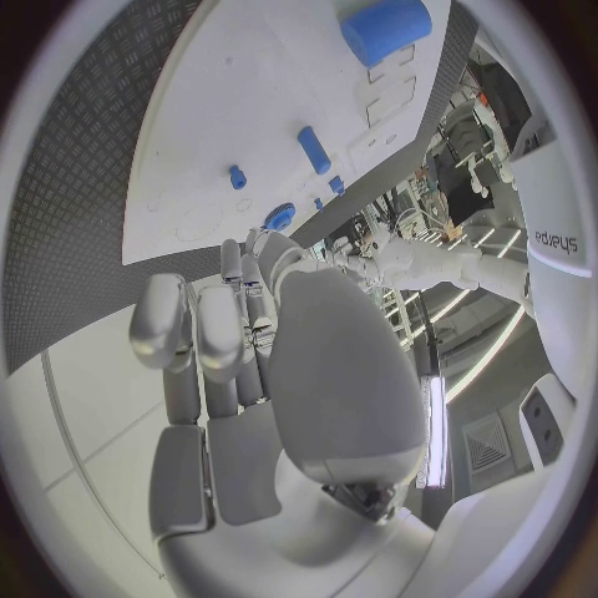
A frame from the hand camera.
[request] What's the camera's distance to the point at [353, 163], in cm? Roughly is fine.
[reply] 25 cm
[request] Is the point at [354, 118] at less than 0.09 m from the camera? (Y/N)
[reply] N
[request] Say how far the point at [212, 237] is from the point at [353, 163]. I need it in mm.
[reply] 262 mm
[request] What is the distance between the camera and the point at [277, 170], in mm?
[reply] 184 mm
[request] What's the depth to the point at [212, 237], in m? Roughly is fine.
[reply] 0.24 m
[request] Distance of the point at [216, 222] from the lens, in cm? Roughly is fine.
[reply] 21 cm
